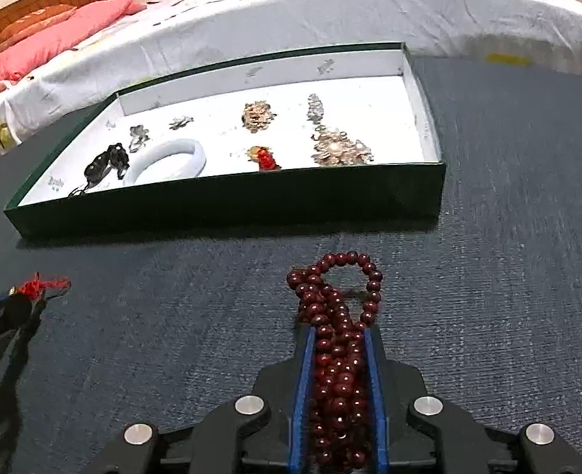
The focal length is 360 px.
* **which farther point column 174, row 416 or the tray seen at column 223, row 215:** The tray seen at column 223, row 215
